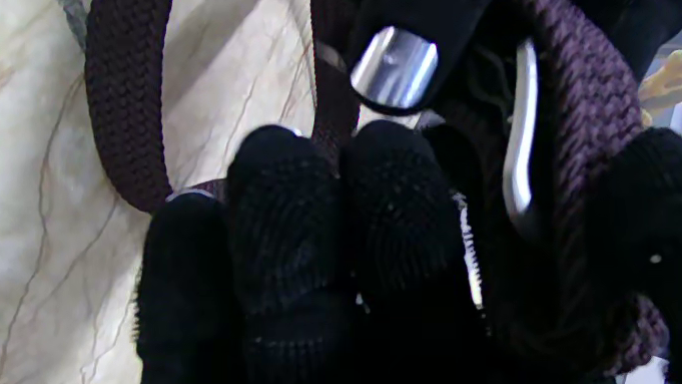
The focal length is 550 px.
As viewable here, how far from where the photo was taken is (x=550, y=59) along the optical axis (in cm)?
10.4

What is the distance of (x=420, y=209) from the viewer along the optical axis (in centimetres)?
9.0

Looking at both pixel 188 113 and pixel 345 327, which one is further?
pixel 188 113

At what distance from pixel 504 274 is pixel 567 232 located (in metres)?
0.013

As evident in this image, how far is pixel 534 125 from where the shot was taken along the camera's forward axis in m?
0.103

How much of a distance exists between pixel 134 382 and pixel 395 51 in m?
0.267

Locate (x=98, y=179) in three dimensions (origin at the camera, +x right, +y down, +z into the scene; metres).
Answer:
(-0.099, -0.004, 0.256)

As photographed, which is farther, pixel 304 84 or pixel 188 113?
pixel 304 84

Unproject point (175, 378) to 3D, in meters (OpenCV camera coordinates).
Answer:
(-0.027, 0.031, 0.096)

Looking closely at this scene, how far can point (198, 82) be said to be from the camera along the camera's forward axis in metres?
0.292

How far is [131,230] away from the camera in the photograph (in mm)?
281

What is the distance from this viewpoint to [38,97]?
0.225 m

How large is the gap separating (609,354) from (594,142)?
0.128ft

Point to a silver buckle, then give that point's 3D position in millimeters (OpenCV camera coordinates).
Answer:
(521, 128), at (35, -12, 103)

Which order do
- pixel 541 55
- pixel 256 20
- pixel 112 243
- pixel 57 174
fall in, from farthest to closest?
pixel 256 20
pixel 112 243
pixel 57 174
pixel 541 55

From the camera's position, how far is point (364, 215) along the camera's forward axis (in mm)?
92

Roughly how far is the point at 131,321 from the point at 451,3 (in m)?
0.249

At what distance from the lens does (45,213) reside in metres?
0.239
